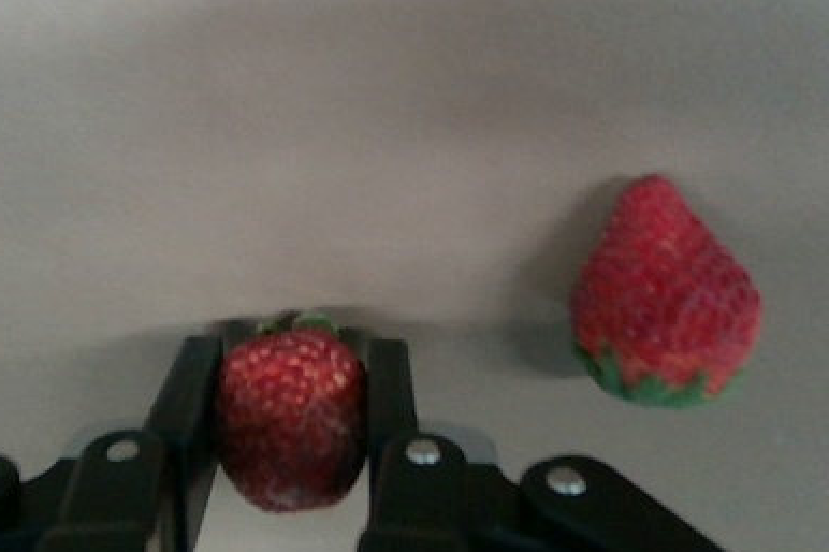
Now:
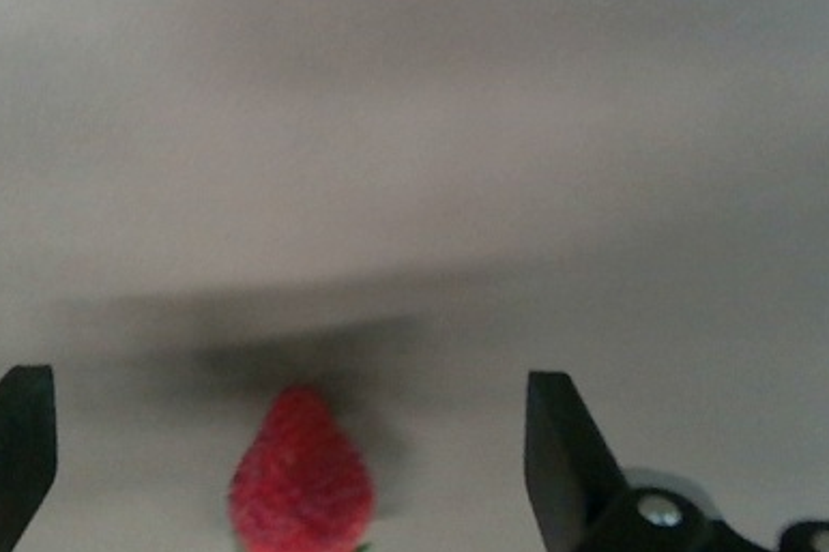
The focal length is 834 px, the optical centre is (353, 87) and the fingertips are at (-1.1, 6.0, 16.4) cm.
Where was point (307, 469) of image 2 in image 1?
[694, 255]
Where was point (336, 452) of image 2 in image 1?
[715, 246]
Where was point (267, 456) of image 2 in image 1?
[635, 245]
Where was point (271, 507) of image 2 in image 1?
[652, 300]
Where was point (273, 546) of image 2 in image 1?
[658, 345]
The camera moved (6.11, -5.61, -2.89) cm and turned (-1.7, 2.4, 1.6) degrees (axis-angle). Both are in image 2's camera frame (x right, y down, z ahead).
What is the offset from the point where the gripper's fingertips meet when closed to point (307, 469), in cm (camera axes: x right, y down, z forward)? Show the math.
Same point in image 1: (694, 255)
Lens distortion: small
With the camera's turn undone = (694, 255) rotated by (1.7, -2.4, -1.6) degrees = (656, 218)
Disparity in x = 656 - 307 = 349 px
Pixels from centre = 656 - 353 = 303 px
Depth = (focal length · move right - pixels from centre · move ahead) / disparity = (834 · 6.11 - 303 · (-2.89)) / 349 = (5095.74 - (-875.67)) / 349 = 5971.41 / 349 = 17.1 cm
Right of the camera = (x - centre x) · depth / focal length = (307 - 353) · 17.1 / 834 = -0.9 cm
Down from the camera = (y - centre y) · depth / focal length = (469 - 87) · 17.1 / 834 = 7.8 cm
Offset = (right, down, depth) - fingertips = (-0.9, 7.8, 17.1) - (-1.1, 6.0, 16.4) = (0.2, 1.8, 0.7) cm
If I closed now, would that point be between the fingertips? no
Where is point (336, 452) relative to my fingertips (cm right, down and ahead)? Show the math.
Same point in image 1: (715, 246)
Lens distortion: small
With the camera's turn undone = (715, 246) rotated by (1.7, -2.4, -1.6) degrees = (676, 209)
Disparity in x = 676 - 336 = 340 px
Pixels from centre = 676 - 353 = 323 px
Depth = (focal length · move right - pixels from centre · move ahead) / disparity = (834 · 6.11 - 323 · (-2.89)) / 340 = (5095.74 - (-933.47)) / 340 = 6029.21 / 340 = 17.7 cm
Right of the camera = (x - centre x) · depth / focal length = (336 - 353) · 17.7 / 834 = -0.4 cm
Down from the camera = (y - centre y) · depth / focal length = (452 - 87) · 17.7 / 834 = 7.7 cm
Offset = (right, down, depth) - fingertips = (-0.4, 7.7, 17.7) - (-1.1, 6.0, 16.4) = (0.7, 1.7, 1.3) cm
If I closed now, would that point be between the fingertips? no
